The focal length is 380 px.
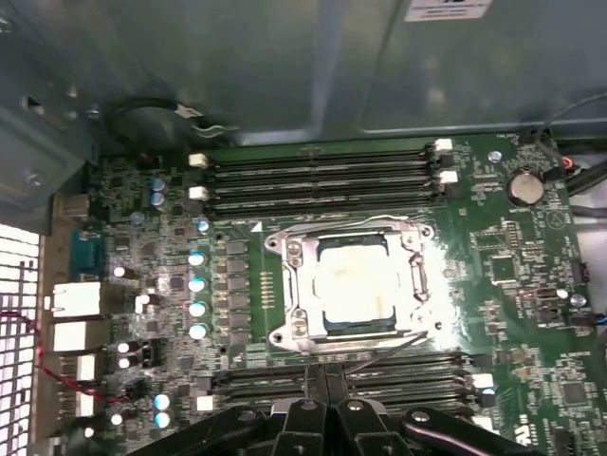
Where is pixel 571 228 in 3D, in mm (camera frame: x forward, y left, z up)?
(237, -172, 3)

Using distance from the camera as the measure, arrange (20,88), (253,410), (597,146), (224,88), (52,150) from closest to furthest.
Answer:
(253,410) → (20,88) → (52,150) → (224,88) → (597,146)

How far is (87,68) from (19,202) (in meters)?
0.070

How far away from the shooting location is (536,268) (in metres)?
0.231

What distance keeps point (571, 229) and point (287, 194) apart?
0.182 metres

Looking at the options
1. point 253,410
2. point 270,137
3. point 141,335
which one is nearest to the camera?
point 253,410

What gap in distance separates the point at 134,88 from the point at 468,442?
0.191m

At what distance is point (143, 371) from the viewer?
215 mm

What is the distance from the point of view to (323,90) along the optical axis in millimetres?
192

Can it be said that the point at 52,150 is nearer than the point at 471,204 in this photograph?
Yes

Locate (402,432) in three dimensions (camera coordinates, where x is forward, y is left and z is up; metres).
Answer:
(0.104, -0.028, -0.055)

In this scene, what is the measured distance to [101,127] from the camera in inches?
7.81

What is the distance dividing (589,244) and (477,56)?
0.540 feet

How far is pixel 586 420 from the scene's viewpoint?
21.5 centimetres

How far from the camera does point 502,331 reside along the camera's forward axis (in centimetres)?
22.4

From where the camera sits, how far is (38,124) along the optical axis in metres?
0.155

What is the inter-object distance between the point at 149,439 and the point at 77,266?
10.6cm

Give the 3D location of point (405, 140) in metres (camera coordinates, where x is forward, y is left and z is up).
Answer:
(0.243, -0.067, 0.060)

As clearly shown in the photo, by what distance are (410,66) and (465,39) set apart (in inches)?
1.00

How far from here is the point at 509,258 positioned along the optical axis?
232mm

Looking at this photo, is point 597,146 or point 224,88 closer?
point 224,88

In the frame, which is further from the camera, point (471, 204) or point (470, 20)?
point (471, 204)

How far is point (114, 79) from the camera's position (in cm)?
16.9
